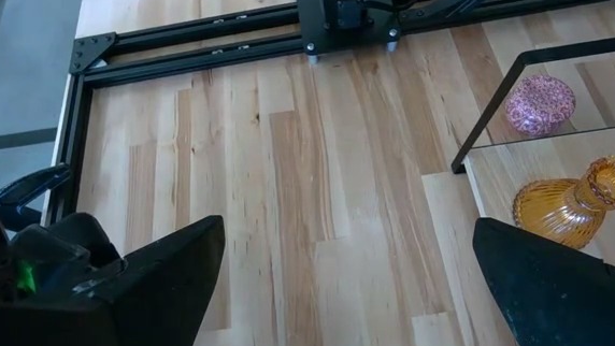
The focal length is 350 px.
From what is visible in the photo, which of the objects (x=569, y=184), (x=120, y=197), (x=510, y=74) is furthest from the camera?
(x=120, y=197)

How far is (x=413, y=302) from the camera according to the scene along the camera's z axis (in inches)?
13.32

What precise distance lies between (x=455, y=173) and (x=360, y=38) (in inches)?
8.25

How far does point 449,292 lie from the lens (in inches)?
13.30

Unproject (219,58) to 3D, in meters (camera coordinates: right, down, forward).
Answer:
(-0.119, -0.156, 0.482)

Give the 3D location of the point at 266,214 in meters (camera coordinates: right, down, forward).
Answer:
(-0.046, 0.047, 0.395)

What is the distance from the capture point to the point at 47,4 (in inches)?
76.81

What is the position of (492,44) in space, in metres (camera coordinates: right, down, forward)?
(0.246, -0.171, 0.452)

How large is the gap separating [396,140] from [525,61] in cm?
19.5

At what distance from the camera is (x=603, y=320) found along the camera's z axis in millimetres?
62

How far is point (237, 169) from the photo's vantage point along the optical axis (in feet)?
1.385

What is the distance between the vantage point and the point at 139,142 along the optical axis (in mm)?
455

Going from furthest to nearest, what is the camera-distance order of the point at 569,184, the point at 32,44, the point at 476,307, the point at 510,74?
1. the point at 32,44
2. the point at 476,307
3. the point at 569,184
4. the point at 510,74

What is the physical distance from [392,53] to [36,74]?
196.2 cm

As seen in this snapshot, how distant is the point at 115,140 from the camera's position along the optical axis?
1.514ft

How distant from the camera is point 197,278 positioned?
0.290 feet

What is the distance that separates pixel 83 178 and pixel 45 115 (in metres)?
1.536

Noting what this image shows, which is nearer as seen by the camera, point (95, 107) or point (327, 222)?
point (327, 222)

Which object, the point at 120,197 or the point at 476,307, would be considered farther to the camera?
the point at 120,197

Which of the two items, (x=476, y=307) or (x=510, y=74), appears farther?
(x=476, y=307)

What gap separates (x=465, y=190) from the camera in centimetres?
37.8

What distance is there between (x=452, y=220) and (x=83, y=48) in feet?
1.778

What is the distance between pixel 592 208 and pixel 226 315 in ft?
1.107
